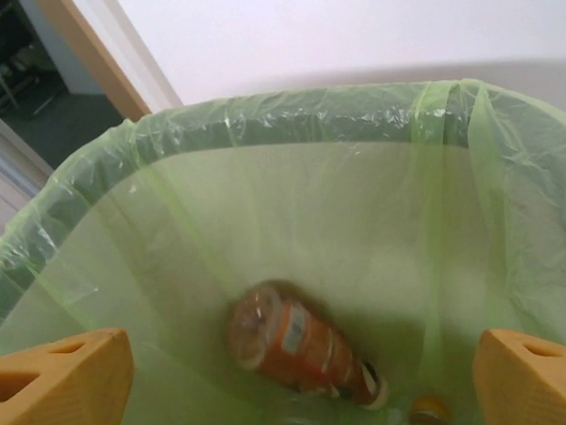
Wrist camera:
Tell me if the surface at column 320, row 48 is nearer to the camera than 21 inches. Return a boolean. True
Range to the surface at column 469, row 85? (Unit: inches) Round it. 6 inches
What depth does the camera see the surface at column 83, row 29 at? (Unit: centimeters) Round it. 45 centimeters
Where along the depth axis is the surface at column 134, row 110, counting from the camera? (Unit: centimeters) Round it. 54 centimeters
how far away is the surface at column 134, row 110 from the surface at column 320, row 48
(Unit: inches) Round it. 12 inches
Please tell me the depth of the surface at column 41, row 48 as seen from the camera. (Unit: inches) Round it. 124 inches
